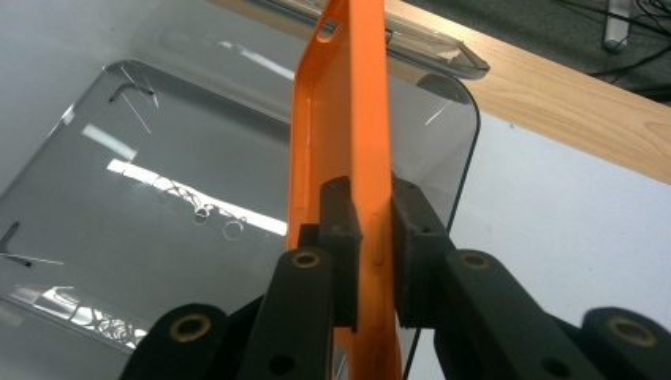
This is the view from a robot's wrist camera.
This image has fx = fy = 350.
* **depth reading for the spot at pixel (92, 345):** 18.6cm
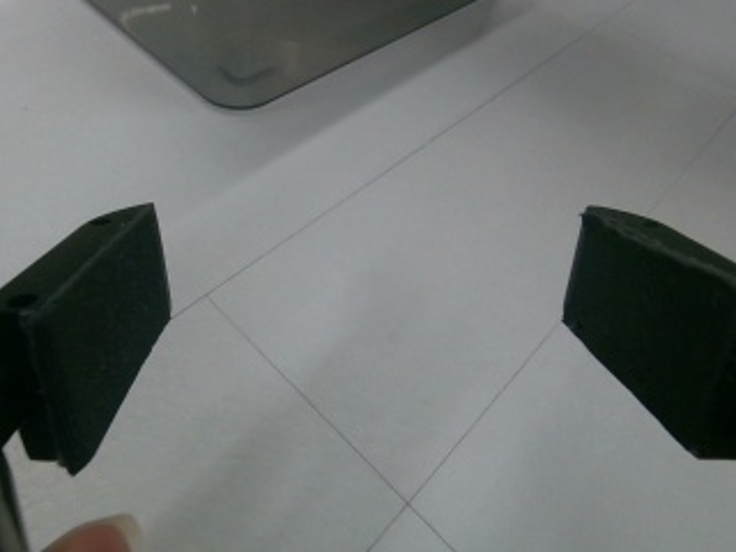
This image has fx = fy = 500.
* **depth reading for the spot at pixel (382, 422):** 15.5cm
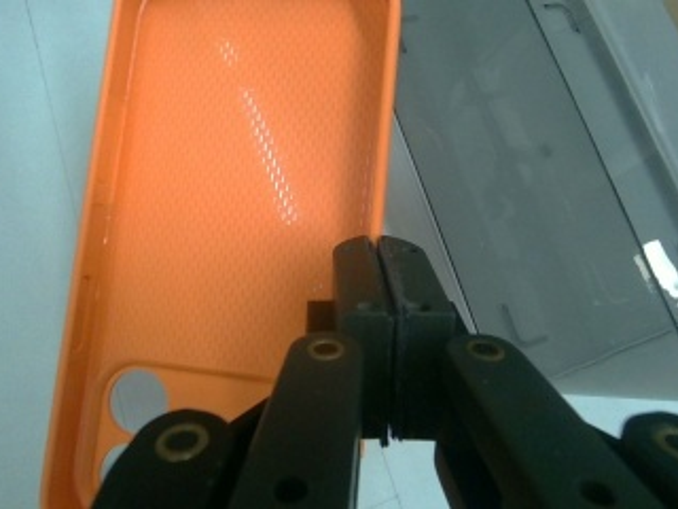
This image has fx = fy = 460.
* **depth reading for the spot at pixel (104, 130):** 10.0cm
